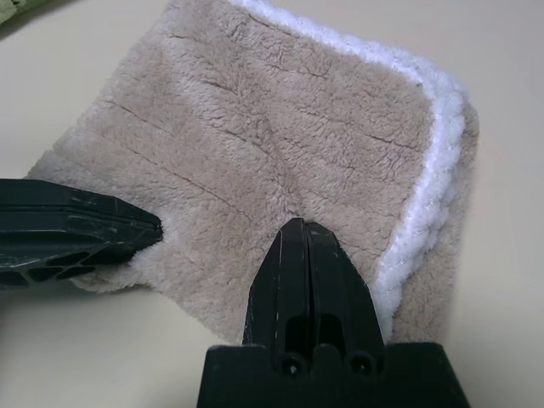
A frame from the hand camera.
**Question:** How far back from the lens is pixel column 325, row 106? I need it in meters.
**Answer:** roughly 0.14 m

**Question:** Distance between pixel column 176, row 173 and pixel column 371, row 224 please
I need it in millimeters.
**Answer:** roughly 78 mm

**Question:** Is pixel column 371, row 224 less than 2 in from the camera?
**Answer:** no

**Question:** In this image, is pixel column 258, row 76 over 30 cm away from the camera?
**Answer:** no

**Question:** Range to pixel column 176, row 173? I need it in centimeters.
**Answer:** roughly 13 cm

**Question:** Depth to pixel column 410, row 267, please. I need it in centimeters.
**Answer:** roughly 11 cm

